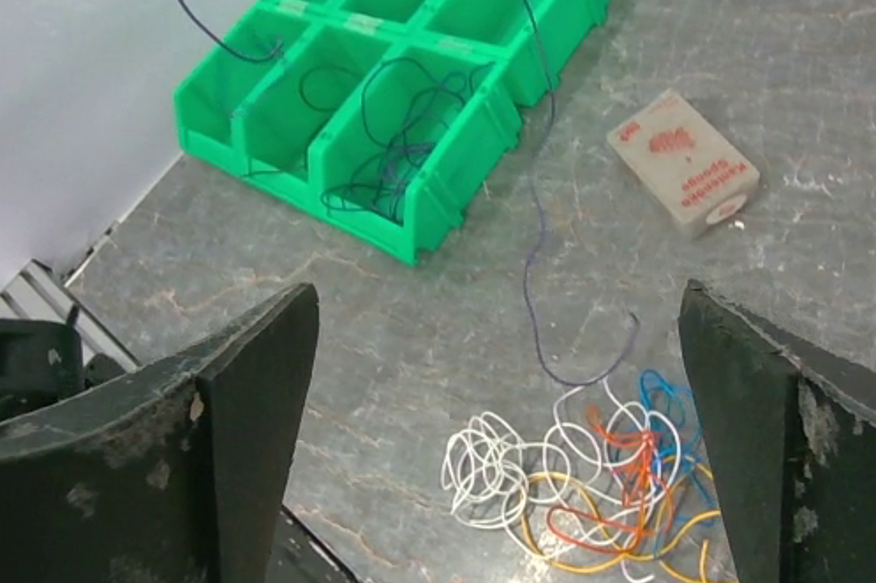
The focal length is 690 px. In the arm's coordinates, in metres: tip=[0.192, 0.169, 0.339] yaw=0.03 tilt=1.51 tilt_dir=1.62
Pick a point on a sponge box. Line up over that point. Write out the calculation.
Sponge box: pixel (679, 155)
Going straight down, the gripper lands at: (691, 553)
Gap right in the picture ≈ 0.039 m
Gap up in the picture ≈ 0.268 m
Picture right, in the arm's axes = (cos(yaw), sin(yaw)) = (cos(0.03), sin(0.03)) = (1.000, 0.030)
Picture up, in the arm's axes = (-sin(yaw), cos(yaw)) = (-0.030, 1.000)
Move = gap right × picture right + gap up × picture up = 0.039 × (1.000, 0.030) + 0.268 × (-0.030, 1.000) = (0.031, 0.269) m
New position = tip + move = (0.192, 0.169) + (0.031, 0.269) = (0.223, 0.438) m
Distance to move = √(0.031² + 0.269²) = 0.271 m
Lined up already (within 0.02 m)? 0.271 ≥ 0.02, so no
